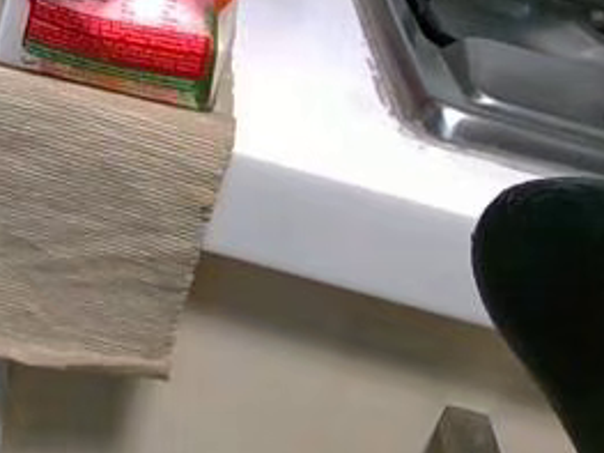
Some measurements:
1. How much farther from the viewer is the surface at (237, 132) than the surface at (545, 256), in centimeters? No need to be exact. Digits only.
18
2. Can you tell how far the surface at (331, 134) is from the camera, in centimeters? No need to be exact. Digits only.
29
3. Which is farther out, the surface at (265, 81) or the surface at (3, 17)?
surface at (265, 81)
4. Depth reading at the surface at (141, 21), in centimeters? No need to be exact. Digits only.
25
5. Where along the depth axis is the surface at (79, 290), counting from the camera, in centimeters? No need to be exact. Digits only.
27
